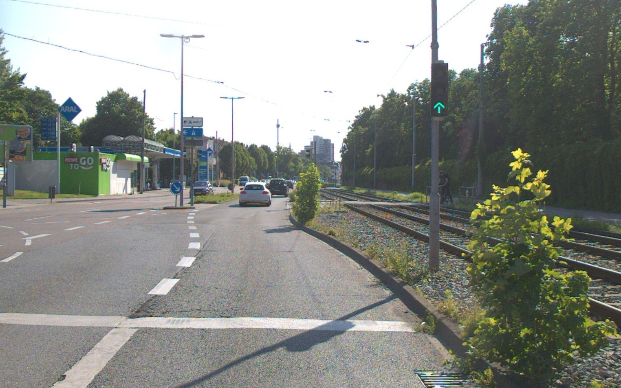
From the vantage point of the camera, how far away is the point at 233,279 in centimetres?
1031

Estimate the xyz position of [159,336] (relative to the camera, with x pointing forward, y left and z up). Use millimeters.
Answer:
(6417, 1479, -1327)

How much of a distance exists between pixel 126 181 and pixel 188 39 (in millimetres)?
37758

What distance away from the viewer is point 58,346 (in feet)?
19.6

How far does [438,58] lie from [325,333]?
5.49 metres

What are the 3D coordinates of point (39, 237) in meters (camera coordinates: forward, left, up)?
(16.87, 6.99, -1.08)

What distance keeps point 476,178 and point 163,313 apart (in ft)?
143

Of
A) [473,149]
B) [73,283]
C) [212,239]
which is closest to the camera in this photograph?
[73,283]

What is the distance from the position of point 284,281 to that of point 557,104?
32230mm

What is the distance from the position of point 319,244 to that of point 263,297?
740 cm

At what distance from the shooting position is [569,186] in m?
33.2

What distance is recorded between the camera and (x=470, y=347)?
16.7 ft

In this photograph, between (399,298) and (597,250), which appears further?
(597,250)

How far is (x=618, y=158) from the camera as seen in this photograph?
93.0 feet

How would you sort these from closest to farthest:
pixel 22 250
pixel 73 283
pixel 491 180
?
pixel 73 283
pixel 22 250
pixel 491 180

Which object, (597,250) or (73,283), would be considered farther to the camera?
(597,250)

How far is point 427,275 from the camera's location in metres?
10.2

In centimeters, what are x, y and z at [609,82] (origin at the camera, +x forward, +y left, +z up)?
(3972, -1793, 642)

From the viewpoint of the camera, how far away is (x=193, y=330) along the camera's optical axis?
6.85 m

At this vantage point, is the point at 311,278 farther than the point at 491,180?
No

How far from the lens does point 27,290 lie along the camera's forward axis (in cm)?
893

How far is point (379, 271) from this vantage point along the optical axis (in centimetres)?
1096

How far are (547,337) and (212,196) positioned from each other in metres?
43.1
